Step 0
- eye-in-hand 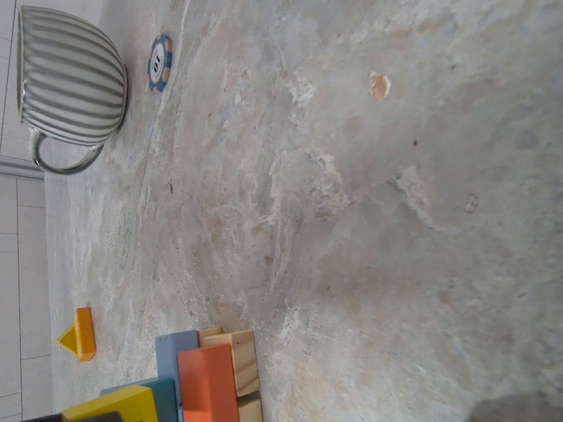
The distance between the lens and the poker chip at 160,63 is 27.6 centimeters.
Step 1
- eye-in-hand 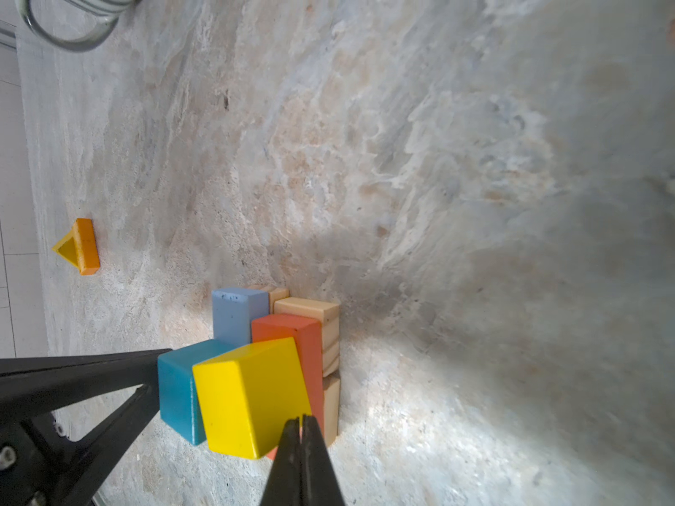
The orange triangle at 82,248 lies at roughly 29.5 centimeters from the camera.
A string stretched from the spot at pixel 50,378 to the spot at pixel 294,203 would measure 12.9 centimeters.
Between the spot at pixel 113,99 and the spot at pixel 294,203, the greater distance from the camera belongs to the spot at pixel 113,99.
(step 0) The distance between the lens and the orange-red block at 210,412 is 13.7 centimeters.
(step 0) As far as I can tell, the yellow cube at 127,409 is 14.1 centimeters from the camera.
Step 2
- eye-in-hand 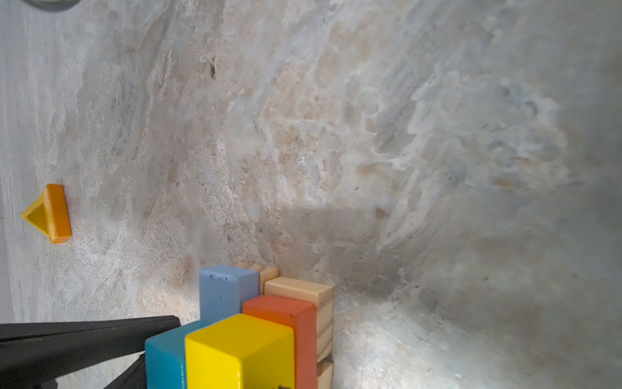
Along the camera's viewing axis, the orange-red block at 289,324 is 10.9 centimeters out.
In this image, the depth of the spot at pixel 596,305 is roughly 9.1 centimeters.
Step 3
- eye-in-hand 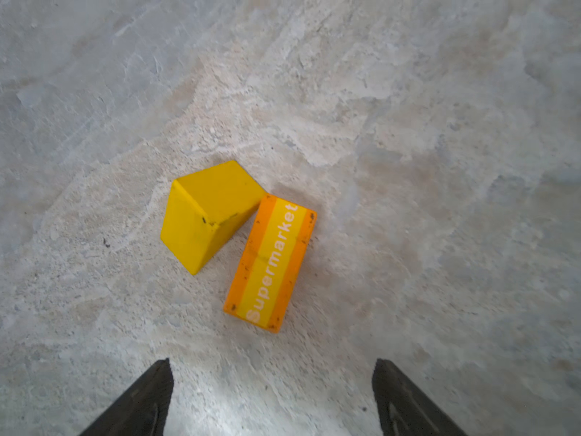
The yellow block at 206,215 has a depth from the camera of 10.3 centimeters.
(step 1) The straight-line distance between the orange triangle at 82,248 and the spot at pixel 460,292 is 39.0 centimeters.
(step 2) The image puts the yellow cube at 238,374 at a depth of 8.3 centimeters.
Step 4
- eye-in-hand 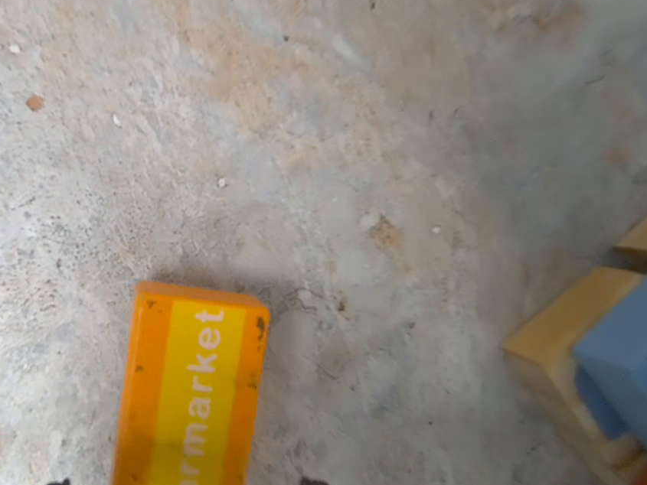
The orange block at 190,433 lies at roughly 10.2 centimeters from the camera.
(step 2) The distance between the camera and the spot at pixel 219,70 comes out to 17.4 centimeters.
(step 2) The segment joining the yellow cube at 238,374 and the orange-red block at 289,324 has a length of 3.0 centimeters.
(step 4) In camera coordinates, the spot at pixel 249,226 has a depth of 12.2 centimeters.
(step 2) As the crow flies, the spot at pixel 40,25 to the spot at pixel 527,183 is 47.3 centimeters.
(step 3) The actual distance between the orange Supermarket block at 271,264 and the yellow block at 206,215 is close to 3.6 centimeters.
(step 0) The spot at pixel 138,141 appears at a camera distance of 31.0 centimeters.
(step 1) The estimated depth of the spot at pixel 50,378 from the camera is 10.1 centimeters.
